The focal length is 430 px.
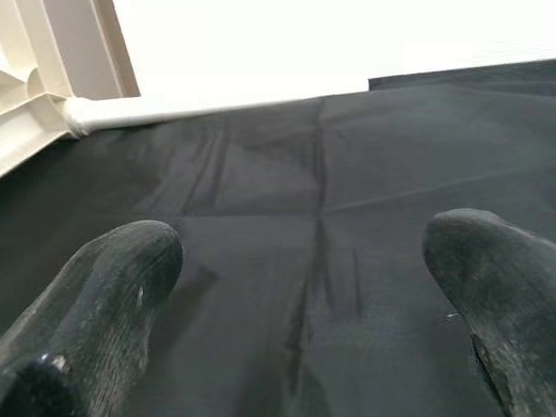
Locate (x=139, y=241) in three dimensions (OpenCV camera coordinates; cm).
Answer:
(-2.7, 0.6, 8.3)

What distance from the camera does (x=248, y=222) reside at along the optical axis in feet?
1.015

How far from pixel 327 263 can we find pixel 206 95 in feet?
1.157

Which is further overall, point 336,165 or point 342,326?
point 336,165

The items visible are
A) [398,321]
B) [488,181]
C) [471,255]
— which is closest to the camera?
[471,255]

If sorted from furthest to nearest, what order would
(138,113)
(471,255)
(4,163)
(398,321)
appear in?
1. (138,113)
2. (4,163)
3. (398,321)
4. (471,255)

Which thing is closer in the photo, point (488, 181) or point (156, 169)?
point (488, 181)

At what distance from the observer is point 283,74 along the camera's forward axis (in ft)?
1.756

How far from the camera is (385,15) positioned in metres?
0.498

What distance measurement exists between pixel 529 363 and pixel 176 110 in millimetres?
504

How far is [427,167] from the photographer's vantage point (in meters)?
0.337

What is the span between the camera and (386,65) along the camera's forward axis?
0.518 meters

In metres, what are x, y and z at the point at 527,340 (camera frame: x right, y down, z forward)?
(0.039, 0.021, 0.070)

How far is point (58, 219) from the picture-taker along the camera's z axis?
352mm

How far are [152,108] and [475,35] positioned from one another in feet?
1.298

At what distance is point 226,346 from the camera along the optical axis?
0.212 m

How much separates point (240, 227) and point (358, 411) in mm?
157

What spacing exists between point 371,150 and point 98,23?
40.3 cm

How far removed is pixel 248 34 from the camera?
1.719 ft

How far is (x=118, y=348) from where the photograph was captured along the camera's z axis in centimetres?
6.9

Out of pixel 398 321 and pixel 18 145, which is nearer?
pixel 398 321

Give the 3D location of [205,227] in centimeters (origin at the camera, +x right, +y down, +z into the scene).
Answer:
(-5.3, 1.3, 31.3)

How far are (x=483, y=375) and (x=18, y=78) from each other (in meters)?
0.488
